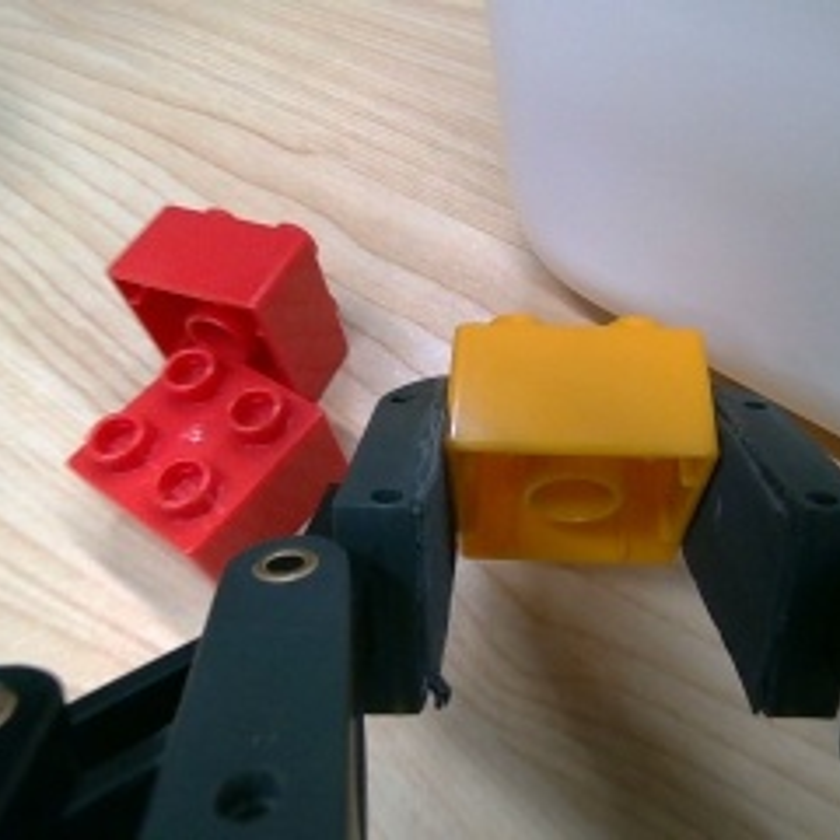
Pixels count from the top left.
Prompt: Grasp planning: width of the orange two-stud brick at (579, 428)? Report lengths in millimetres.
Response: Approx. 29 mm.

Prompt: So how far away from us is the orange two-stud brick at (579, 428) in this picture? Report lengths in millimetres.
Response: Approx. 83 mm.

